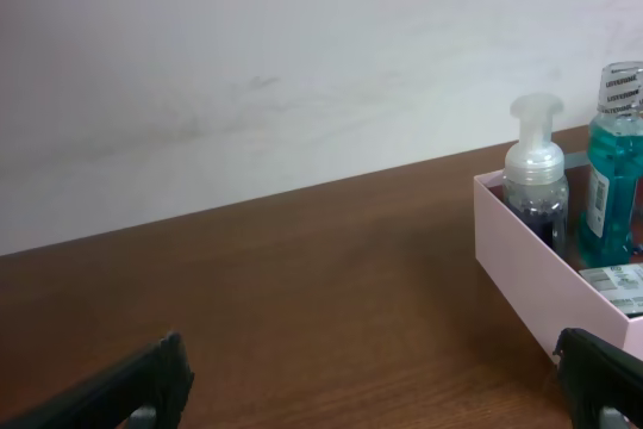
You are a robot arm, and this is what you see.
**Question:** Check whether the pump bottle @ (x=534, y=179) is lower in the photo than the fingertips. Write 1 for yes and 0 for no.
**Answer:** 0.

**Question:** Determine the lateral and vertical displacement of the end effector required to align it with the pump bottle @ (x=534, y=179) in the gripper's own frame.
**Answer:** It's 11.8 cm right and 3.1 cm down in the gripper's frame.

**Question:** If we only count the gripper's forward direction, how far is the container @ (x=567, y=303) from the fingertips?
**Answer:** Roughly 12.2 cm ahead of the tips.

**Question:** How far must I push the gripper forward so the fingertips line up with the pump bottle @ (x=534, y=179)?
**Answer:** 20.1 cm ahead.

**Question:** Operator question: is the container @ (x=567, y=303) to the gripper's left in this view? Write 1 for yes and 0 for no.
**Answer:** 0

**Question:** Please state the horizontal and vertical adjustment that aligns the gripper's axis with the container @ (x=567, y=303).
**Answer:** The in-plane displacement from the gripper axis to the container @ (x=567, y=303) amounts to 12.0 cm right and 8.4 cm down.

